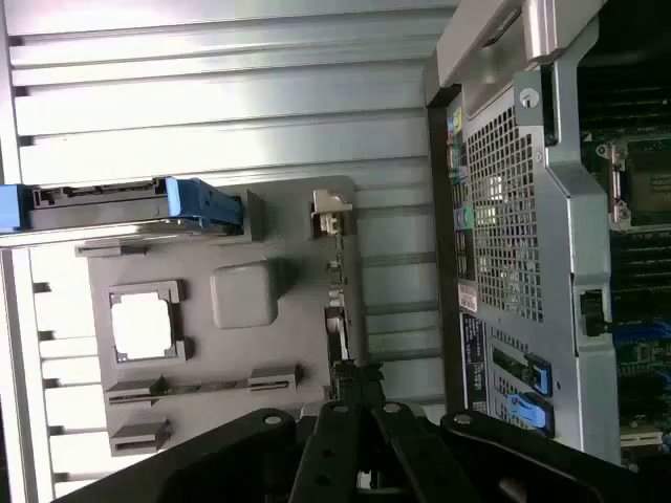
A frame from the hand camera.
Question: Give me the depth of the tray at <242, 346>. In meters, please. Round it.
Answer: The depth is 0.33 m.

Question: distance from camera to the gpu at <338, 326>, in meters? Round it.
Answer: Roughly 0.26 m from the viewpoint.

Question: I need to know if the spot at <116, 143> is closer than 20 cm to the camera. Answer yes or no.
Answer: No

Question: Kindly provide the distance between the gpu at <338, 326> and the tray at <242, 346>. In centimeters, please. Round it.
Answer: They're about 11 cm apart.

